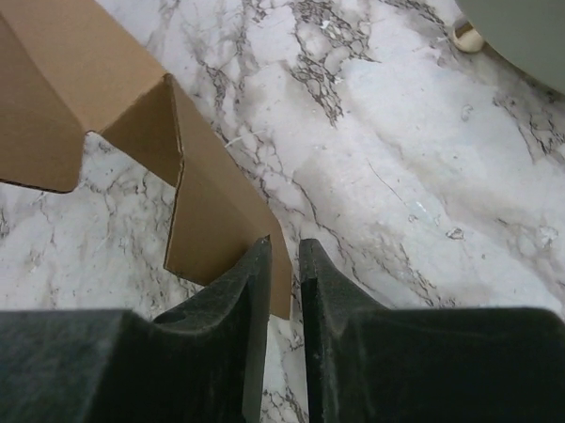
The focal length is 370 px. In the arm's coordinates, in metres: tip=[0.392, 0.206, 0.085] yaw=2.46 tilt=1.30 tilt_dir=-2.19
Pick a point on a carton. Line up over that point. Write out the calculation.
Carton: at (78, 77)
Spot straight below the gripper: (315, 279)
Gap right in the picture ~ -0.054 m
Gap up in the picture ~ 0.041 m
Picture right, in the arm's axes = (cos(yaw), sin(yaw)) = (cos(2.46), sin(2.46)) = (-0.777, 0.630)
Picture up, in the arm's axes = (-sin(yaw), cos(yaw)) = (-0.630, -0.777)
Move = gap right * picture right + gap up * picture up = -0.054 * (-0.777, 0.630) + 0.041 * (-0.630, -0.777) = (0.016, -0.066) m
Target = tip + move = (0.392, 0.206) + (0.016, -0.066) = (0.408, 0.140) m
Length of the move = sqrt(0.016**2 + (-0.066)**2) = 0.068 m
Lined up before the move (within 0.02 m)? 0.068 >= 0.02, so no
